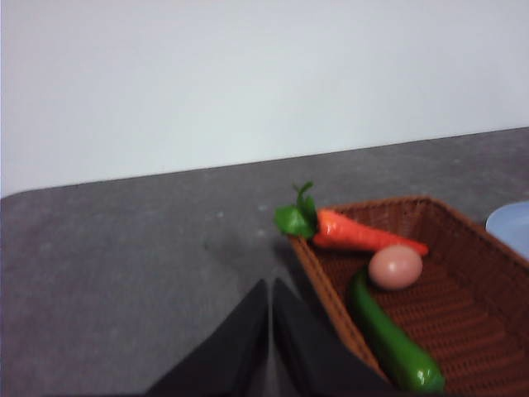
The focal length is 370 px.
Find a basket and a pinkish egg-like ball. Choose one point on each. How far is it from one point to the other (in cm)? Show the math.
Basket: at (465, 310), depth ~ 36.4 cm
Pinkish egg-like ball: at (395, 266), depth ~ 37.2 cm
Difference in the image plane ~ 7.6 cm
Depth difference = 37.2 - 36.4 = 0.8 cm
Distance = sqrt(difference in the image plane**2 + depth difference**2) = sqrt(7.6**2 + 0.8**2) = 7.6 cm
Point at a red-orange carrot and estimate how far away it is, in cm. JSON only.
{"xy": [339, 231], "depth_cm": 40.4}
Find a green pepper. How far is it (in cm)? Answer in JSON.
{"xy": [407, 363], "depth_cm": 27.8}
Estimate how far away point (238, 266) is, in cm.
47.1
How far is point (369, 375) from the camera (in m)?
0.07
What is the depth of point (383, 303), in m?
0.38
